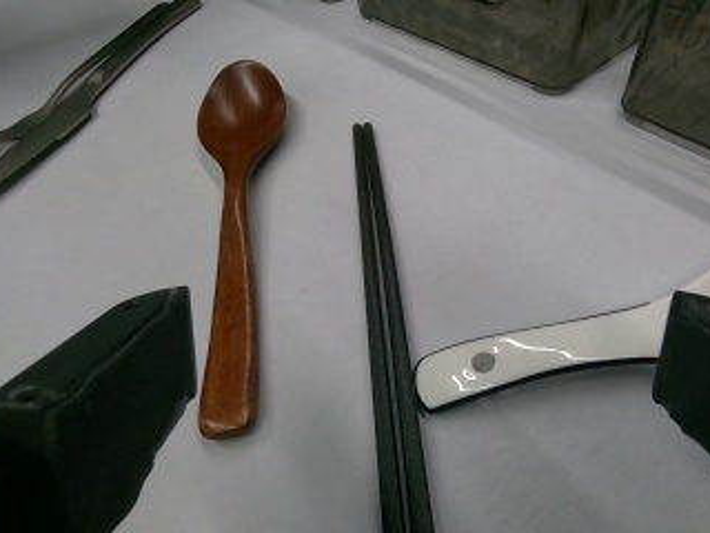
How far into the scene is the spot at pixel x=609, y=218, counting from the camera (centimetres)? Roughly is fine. Around 16 centimeters.
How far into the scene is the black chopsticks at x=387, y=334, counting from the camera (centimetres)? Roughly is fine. Around 15 centimeters.
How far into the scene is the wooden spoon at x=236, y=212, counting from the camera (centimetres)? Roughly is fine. Around 18 centimeters.
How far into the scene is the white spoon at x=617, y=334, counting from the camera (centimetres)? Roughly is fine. Around 12 centimeters.
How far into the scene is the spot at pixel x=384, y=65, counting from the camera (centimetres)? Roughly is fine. Around 25 centimeters.
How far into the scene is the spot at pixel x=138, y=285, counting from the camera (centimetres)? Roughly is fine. Around 18 centimeters.
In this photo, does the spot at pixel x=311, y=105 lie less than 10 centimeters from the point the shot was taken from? No
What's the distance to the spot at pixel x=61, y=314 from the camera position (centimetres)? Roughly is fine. Close to 18 centimeters.
